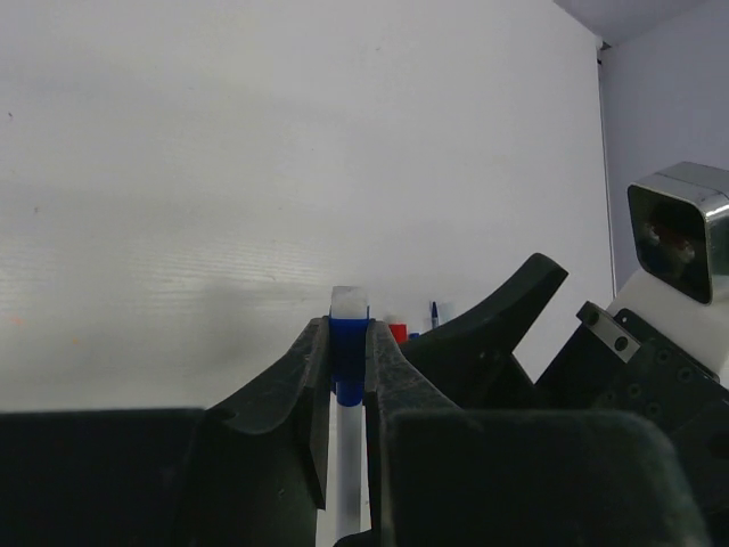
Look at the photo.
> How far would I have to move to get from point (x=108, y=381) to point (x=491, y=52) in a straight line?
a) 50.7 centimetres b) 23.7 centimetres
a
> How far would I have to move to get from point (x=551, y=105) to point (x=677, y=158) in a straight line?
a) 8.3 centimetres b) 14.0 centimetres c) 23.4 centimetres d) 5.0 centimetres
c
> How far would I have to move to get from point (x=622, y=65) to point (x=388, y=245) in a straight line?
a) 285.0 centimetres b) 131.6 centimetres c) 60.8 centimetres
c
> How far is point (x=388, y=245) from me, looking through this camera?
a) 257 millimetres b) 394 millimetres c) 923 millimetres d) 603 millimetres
b
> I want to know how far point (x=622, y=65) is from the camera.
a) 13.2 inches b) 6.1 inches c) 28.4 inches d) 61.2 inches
c
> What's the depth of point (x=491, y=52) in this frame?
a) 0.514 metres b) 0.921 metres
a
